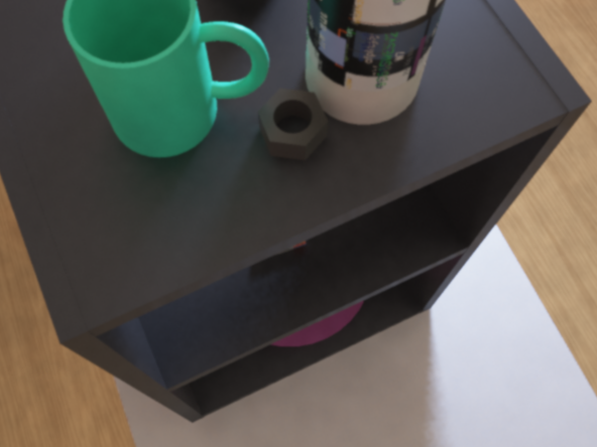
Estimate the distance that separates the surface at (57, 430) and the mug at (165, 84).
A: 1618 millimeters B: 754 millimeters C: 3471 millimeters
A
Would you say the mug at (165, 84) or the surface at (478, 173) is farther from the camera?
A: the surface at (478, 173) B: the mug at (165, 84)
A
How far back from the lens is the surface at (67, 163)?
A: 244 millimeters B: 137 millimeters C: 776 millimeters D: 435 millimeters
D
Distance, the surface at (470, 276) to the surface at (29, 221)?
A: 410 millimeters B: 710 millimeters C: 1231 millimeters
B
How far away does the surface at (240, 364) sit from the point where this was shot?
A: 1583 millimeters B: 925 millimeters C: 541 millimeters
B
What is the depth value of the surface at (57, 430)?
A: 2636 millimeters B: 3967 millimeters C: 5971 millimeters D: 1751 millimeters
D
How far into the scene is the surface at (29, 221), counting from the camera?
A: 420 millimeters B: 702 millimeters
A
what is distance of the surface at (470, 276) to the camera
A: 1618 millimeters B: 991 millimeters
B
